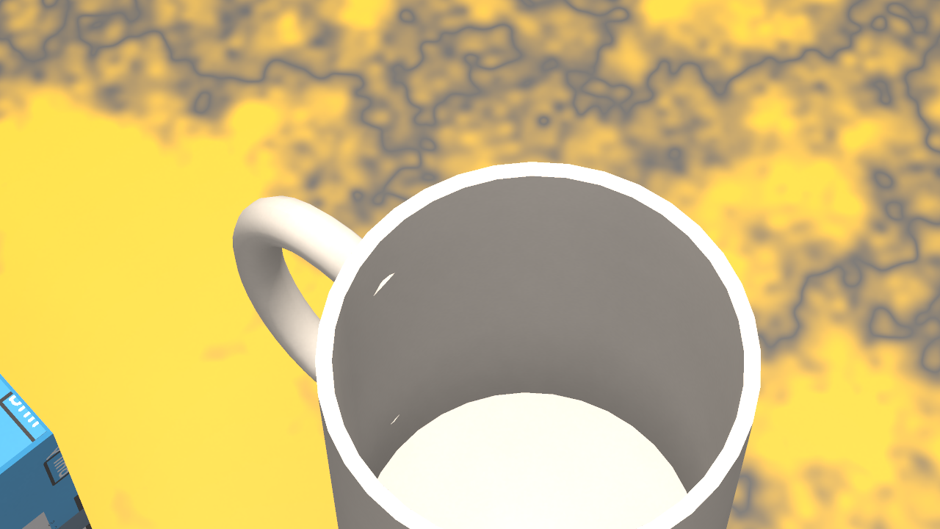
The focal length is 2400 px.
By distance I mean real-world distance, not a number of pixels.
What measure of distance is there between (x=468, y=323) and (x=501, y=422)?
4.1cm

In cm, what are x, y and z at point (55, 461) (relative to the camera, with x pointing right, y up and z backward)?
(-8.1, -3.8, -46.7)

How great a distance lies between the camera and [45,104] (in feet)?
1.877

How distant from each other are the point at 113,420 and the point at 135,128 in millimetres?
75

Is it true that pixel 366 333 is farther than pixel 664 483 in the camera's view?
No

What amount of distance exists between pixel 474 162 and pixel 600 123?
0.032 m

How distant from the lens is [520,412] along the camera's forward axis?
0.531 metres

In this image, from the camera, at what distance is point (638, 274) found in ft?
1.532

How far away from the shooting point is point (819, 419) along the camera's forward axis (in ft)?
1.752

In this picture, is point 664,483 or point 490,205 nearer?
point 490,205

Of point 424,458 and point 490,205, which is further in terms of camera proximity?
point 424,458

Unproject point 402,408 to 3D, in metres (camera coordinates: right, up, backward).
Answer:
(-0.014, -0.031, -0.511)

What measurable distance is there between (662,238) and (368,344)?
0.062 metres

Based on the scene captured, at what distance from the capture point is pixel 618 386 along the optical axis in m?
0.516

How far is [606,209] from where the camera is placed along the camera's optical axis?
45.1 centimetres

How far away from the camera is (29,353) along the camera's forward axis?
0.543m

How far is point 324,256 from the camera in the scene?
45.4cm
